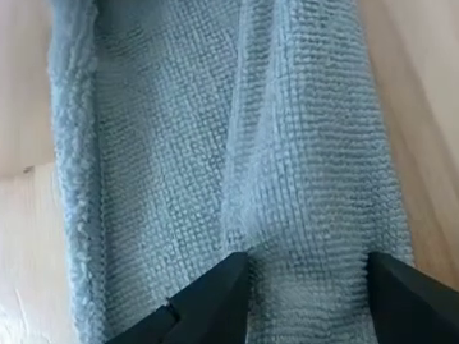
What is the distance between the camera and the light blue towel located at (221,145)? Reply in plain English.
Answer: Around 0.124 meters.
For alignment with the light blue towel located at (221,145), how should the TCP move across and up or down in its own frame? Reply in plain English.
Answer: Move the gripper 0.025 meters left and 0.028 meters up.
